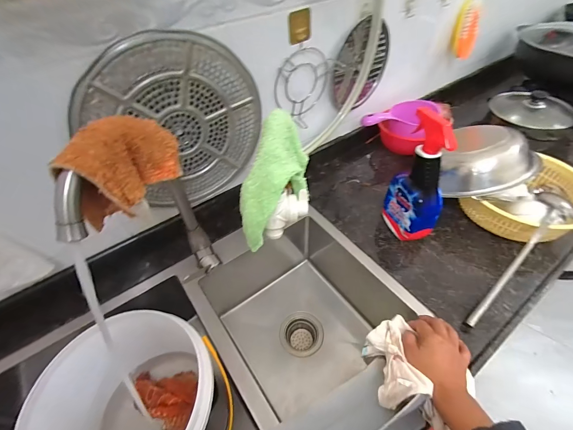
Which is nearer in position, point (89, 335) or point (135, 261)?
point (89, 335)

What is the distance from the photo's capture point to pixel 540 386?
3.809ft

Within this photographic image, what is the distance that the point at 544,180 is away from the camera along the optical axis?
0.69 meters

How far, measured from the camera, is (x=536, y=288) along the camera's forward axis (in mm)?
558

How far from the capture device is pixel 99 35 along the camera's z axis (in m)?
0.43

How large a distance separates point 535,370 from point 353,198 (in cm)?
119.3

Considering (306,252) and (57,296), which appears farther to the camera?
(306,252)

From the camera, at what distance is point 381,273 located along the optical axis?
59.5 centimetres

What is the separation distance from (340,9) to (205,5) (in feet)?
1.01

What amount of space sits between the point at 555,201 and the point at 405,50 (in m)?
0.55

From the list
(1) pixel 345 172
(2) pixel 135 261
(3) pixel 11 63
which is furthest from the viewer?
(1) pixel 345 172

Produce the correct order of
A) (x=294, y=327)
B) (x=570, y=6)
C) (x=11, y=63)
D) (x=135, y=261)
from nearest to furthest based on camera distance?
1. (x=11, y=63)
2. (x=135, y=261)
3. (x=294, y=327)
4. (x=570, y=6)

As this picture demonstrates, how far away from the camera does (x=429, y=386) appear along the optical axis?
0.38 meters

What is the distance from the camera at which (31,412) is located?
40.6cm

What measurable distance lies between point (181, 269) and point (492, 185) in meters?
0.73

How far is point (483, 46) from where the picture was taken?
1135 millimetres

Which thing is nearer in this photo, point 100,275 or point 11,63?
point 11,63

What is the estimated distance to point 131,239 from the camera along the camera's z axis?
60.6 cm

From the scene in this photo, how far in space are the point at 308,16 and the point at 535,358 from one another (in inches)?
62.63

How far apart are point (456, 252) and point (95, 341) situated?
723 mm

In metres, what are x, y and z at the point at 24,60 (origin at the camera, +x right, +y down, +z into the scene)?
(-0.422, -0.249, 0.458)

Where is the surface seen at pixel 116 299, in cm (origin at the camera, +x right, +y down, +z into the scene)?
(-33.9, 16.9, 56.6)

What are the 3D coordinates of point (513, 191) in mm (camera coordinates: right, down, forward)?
(555, -57, 696)
